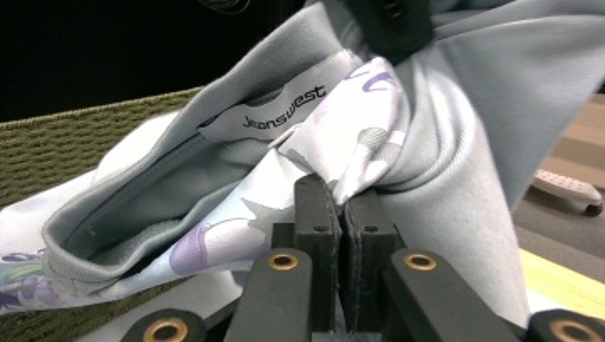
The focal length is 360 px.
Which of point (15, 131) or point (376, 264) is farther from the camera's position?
point (15, 131)

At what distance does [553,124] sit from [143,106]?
49.2 cm

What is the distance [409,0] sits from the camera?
112 millimetres

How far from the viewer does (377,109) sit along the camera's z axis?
101mm

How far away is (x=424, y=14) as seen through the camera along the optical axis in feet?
0.377

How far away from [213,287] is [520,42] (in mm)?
324

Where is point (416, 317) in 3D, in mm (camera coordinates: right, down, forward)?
(19, 24, 60)

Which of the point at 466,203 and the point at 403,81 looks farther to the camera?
the point at 403,81

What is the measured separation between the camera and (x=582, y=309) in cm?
37.1

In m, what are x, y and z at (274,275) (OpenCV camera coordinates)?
(-0.005, 0.019, 0.066)

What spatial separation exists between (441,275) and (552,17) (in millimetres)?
100

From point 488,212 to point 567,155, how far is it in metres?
1.430

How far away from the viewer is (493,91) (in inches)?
4.84

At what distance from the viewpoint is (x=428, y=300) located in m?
0.060

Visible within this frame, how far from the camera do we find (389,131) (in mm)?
99

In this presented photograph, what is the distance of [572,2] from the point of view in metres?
0.109

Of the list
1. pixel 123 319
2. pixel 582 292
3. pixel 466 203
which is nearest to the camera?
pixel 466 203

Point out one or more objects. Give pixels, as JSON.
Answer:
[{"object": "label", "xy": [285, 116]}]
